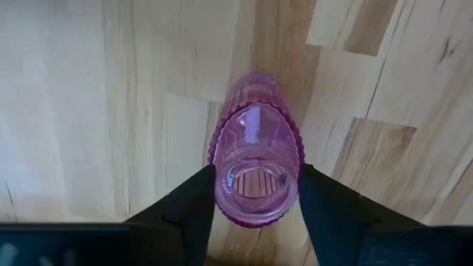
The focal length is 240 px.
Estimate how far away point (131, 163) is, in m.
0.20
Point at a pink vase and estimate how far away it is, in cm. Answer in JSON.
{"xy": [256, 148], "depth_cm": 10.6}
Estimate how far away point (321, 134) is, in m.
0.17
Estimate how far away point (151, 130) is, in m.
0.18
